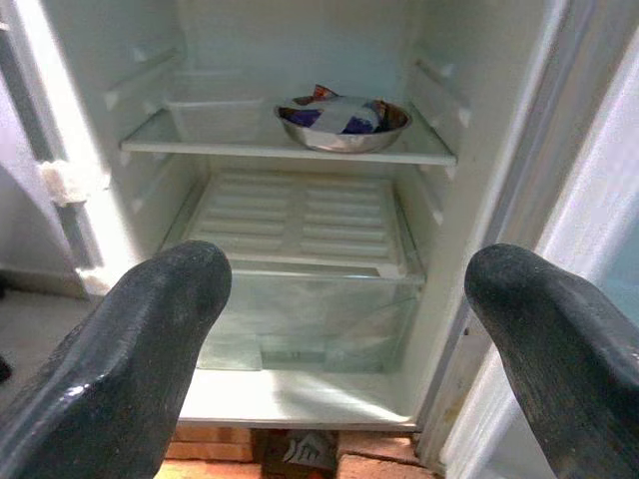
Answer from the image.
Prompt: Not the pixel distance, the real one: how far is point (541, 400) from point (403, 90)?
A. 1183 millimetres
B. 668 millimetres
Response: B. 668 millimetres

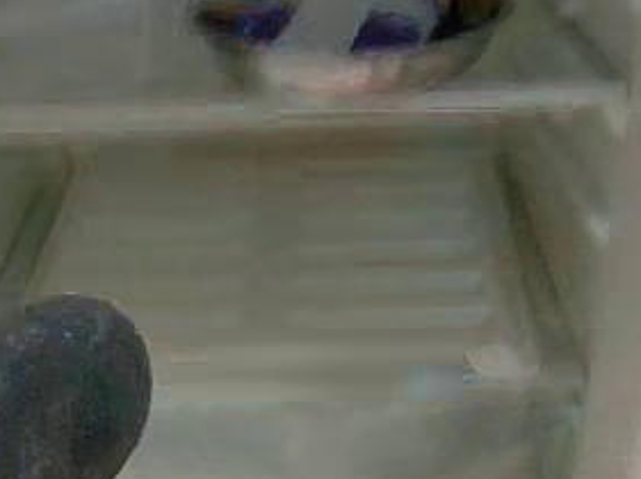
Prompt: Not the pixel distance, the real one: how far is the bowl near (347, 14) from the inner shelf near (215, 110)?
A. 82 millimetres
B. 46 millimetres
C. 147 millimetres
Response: A. 82 millimetres

